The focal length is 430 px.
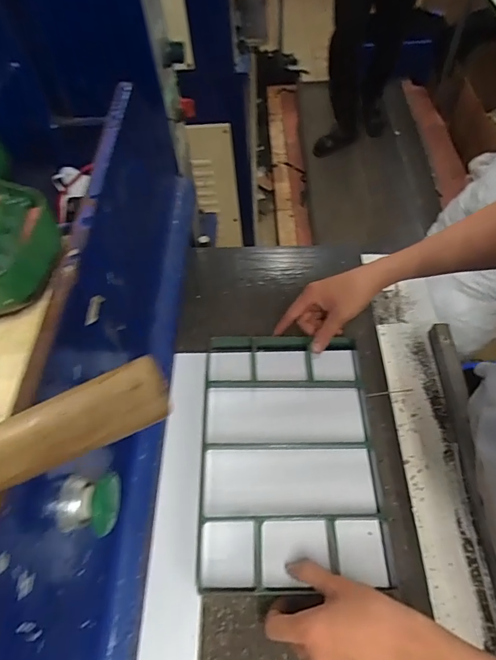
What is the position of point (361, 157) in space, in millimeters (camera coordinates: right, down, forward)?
(640, -974, 2413)

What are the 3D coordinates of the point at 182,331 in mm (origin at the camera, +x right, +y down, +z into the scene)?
(-95, 2, 623)

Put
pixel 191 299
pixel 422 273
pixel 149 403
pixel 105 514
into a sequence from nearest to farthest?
pixel 149 403 → pixel 105 514 → pixel 422 273 → pixel 191 299

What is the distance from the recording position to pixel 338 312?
569 mm

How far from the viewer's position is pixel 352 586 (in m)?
0.404

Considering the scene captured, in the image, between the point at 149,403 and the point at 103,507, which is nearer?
the point at 149,403

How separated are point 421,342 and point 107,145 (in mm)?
516

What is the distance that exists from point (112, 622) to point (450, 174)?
2.363 metres

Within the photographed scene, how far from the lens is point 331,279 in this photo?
58.2 cm

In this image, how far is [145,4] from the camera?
0.487 metres

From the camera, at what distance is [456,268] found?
1.714 feet

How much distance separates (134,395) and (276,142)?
8.441 feet

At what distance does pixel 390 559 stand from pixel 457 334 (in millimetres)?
1273

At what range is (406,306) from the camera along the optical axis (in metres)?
0.696

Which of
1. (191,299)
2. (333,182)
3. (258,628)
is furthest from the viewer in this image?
(333,182)

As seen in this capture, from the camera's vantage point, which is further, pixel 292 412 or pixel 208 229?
pixel 208 229

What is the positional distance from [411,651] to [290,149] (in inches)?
95.69

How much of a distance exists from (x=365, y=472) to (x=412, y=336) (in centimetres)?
24.9

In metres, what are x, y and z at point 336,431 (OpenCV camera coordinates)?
(0.112, 0.129, 0.540)

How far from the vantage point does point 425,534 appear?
507mm

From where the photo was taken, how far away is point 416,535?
1.601 feet

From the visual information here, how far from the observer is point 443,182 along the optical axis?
7.087 feet
